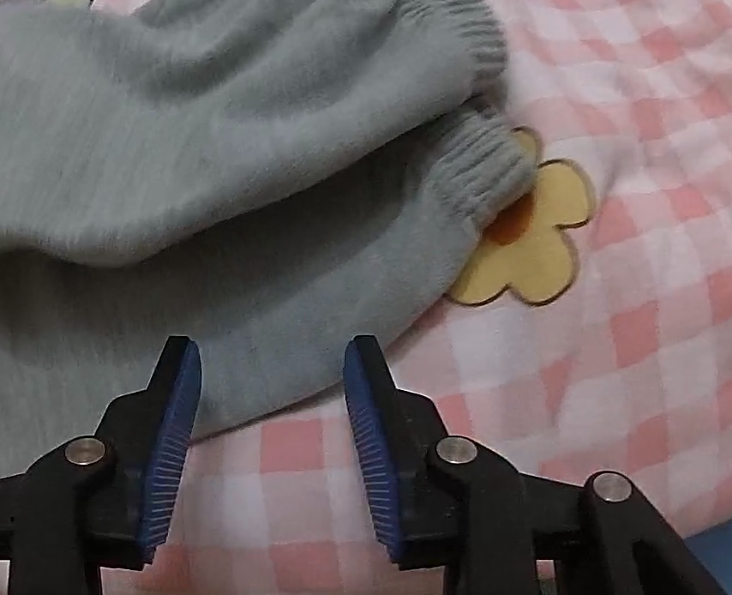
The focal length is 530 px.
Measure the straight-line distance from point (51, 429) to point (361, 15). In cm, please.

I get 15.3cm.

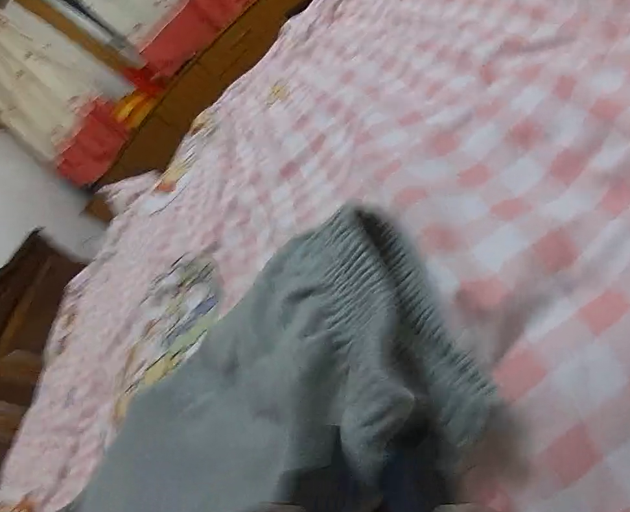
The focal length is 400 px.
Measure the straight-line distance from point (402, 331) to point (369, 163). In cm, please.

I get 13.3cm.

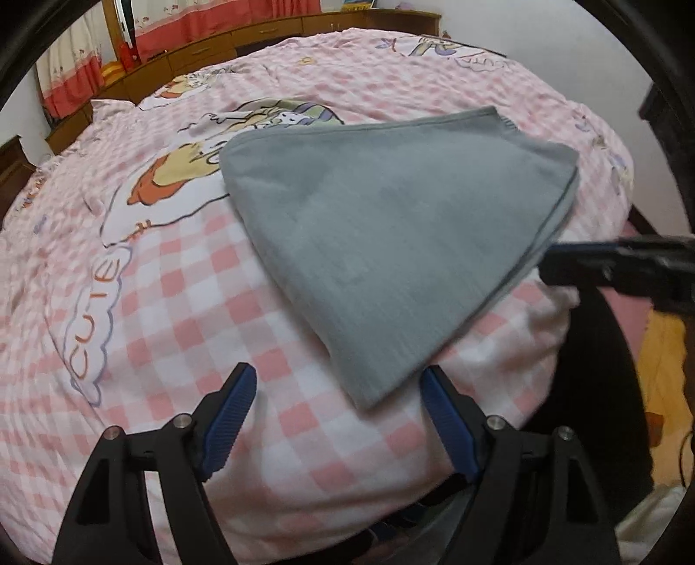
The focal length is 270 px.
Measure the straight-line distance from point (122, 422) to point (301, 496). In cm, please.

I get 11.9cm.

